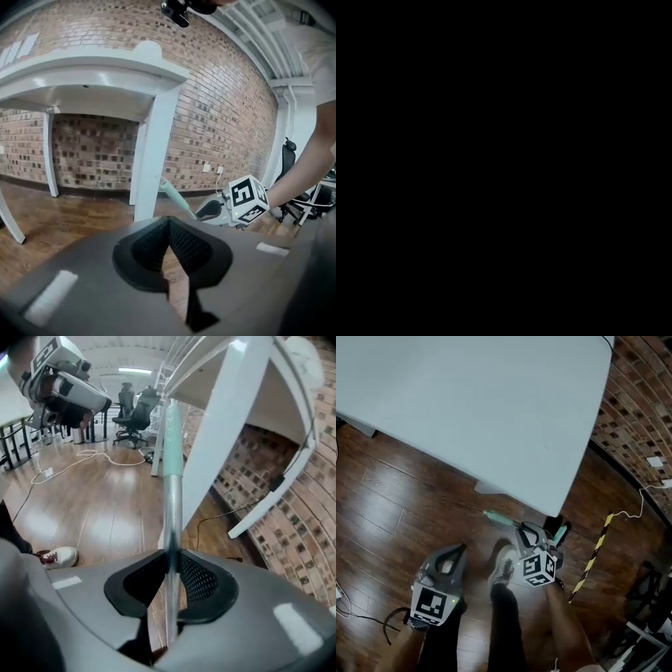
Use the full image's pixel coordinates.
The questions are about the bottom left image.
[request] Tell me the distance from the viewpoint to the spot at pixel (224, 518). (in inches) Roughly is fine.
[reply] 29in.
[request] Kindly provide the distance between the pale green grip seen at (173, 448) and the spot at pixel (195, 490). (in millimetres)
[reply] 116mm.
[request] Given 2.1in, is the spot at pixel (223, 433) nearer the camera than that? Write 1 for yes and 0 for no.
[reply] 0
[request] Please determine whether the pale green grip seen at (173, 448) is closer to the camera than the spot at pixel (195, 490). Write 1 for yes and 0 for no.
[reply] 1
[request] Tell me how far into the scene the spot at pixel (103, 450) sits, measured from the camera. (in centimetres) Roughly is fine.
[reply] 124cm.
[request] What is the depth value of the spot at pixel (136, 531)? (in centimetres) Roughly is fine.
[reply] 52cm.
